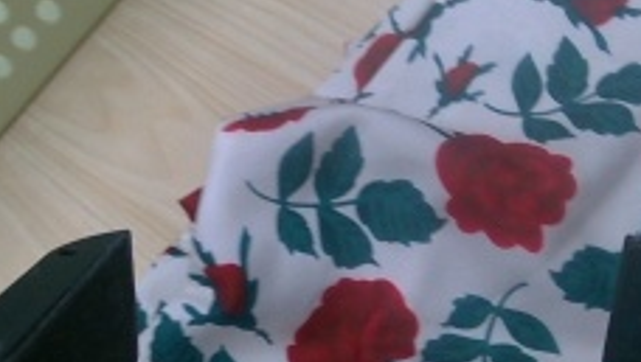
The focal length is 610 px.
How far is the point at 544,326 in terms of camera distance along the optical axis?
0.449 feet

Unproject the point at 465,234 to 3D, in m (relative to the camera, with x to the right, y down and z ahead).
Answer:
(0.034, 0.013, 0.142)

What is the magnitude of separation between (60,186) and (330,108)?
13.5 cm

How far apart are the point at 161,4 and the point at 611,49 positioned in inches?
7.22

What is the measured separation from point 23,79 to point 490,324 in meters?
0.21

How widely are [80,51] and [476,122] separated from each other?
18.8 cm

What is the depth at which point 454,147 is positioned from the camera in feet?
0.48

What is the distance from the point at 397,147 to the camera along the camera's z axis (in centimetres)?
14.7

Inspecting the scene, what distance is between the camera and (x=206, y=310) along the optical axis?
0.463 feet

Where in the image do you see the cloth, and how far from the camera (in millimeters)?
(504, 231), 140 millimeters

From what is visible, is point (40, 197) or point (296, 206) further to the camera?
point (40, 197)

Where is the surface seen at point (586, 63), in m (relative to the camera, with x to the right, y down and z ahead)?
(0.070, -0.031, 0.163)

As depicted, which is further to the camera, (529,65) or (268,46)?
(268,46)

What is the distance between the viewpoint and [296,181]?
5.77 inches

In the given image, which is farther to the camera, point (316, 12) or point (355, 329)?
point (316, 12)

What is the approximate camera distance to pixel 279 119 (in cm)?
14.8

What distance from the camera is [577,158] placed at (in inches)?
5.68

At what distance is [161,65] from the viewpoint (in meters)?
0.25
